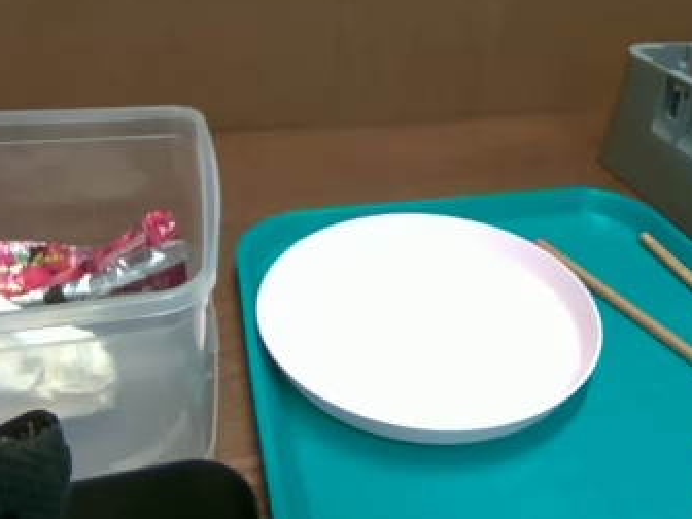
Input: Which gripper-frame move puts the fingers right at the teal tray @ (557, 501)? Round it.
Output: Right 0.07 metres, down 0.17 metres, forward 0.13 metres.
